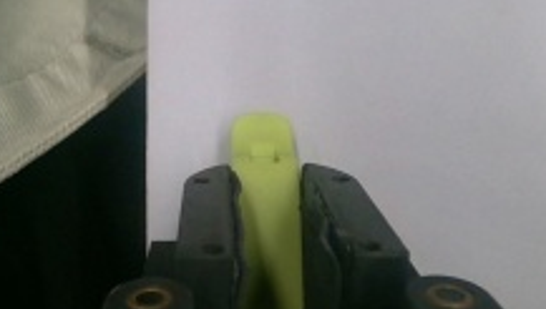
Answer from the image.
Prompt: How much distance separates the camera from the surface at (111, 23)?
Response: About 19.7 centimetres.

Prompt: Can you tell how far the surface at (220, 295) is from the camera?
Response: That's 7.1 centimetres.

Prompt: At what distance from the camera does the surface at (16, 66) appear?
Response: It's about 17.2 centimetres away.

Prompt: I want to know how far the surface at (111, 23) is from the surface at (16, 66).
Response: 4.0 centimetres or so.

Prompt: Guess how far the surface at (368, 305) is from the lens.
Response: The depth is 7.3 centimetres.

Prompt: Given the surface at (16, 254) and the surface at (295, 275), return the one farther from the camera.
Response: The surface at (16, 254), I'd say.

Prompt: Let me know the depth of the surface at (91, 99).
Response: I'd say 15.9 centimetres.

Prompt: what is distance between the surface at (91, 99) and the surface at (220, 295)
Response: I'd say 10.6 centimetres.

